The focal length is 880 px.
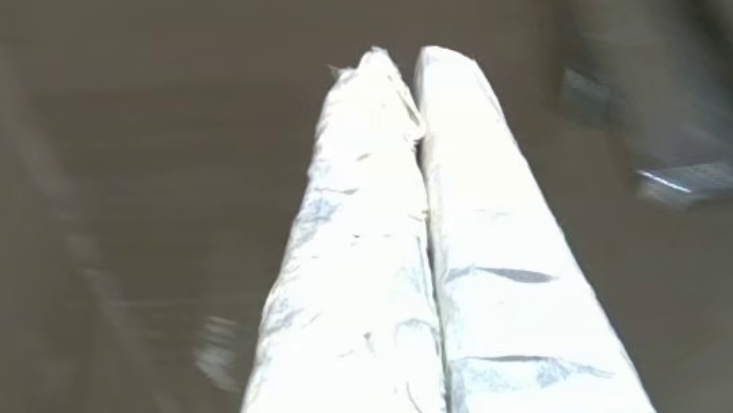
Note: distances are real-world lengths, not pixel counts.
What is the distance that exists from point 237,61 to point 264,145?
0.07 meters

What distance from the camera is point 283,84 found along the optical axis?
1.572 feet

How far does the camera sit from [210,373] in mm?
750

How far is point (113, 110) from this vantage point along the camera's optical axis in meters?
0.48

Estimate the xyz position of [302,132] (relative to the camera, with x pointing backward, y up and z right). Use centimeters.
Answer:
(-51.5, 4.5, -3.7)

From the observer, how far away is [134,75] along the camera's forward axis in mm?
462

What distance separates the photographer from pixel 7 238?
46.4cm

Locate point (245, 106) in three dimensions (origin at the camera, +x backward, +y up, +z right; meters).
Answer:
(-0.492, 0.057, -0.068)

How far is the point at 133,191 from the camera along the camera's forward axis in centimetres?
54.5

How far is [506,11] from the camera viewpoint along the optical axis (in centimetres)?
44.5

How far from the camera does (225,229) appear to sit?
1.939 ft

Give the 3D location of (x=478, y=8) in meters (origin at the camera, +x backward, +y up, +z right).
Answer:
(-0.442, 0.101, 0.057)

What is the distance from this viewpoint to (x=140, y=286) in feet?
2.09
